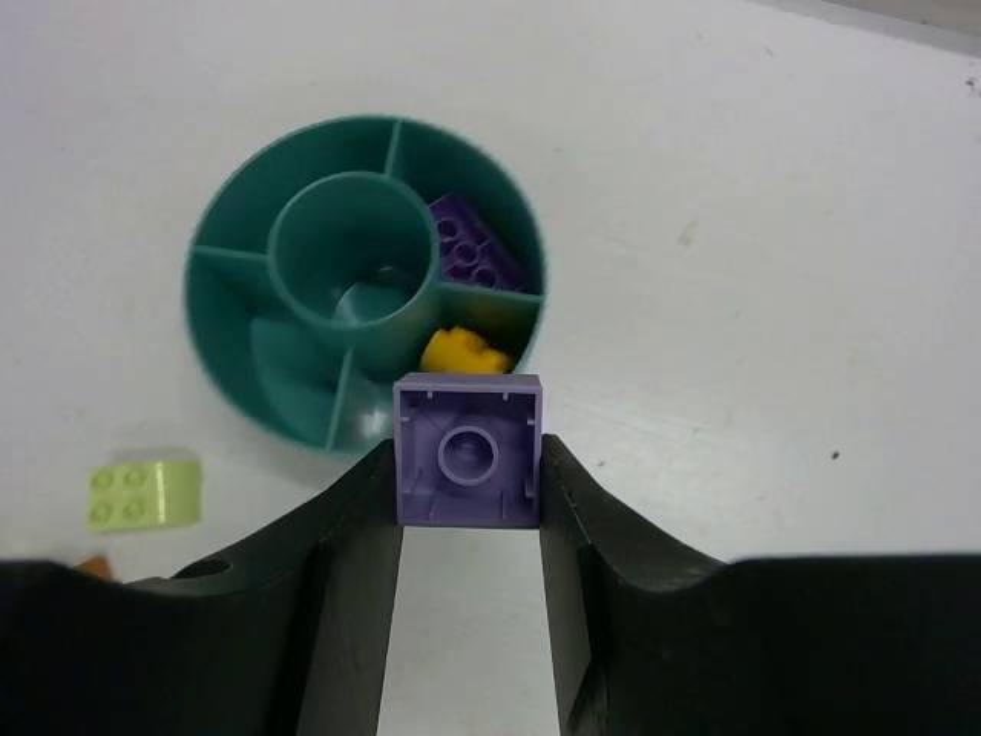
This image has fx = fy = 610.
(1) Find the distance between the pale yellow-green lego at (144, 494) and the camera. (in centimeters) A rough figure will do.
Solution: 30
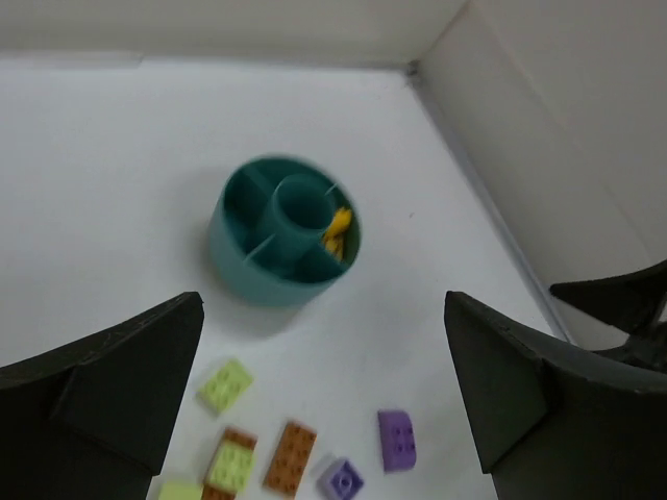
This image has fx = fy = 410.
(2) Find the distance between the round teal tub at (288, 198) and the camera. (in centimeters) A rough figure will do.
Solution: 41
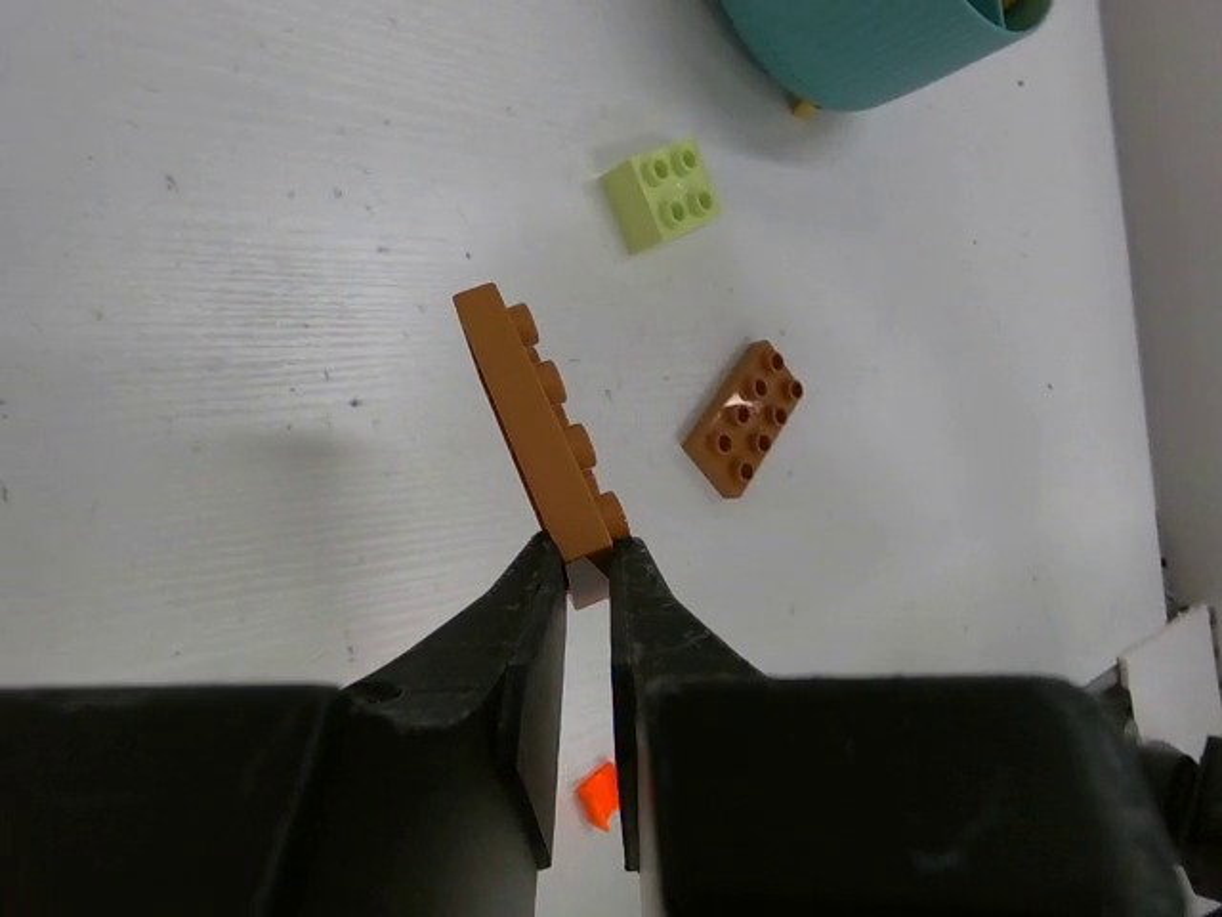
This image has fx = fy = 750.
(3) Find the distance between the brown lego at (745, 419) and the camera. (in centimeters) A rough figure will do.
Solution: 31
